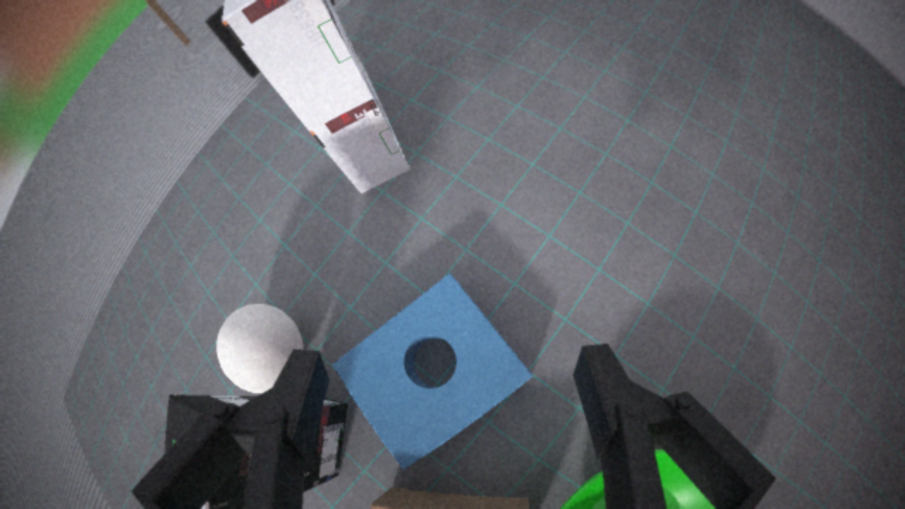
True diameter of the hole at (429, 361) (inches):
1
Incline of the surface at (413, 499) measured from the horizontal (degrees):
90
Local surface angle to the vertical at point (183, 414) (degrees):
89
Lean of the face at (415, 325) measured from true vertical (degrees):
90
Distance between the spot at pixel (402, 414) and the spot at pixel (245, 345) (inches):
3
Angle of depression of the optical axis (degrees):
70
